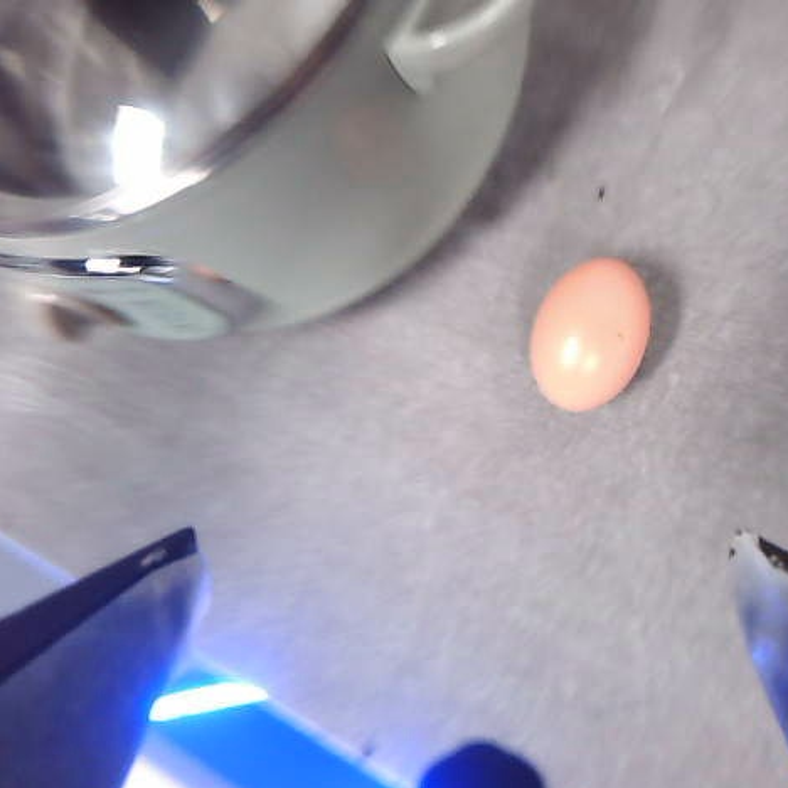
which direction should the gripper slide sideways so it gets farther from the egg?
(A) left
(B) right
(A)
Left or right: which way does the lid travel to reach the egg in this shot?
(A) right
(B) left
(A)
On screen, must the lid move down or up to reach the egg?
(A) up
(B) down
(B)
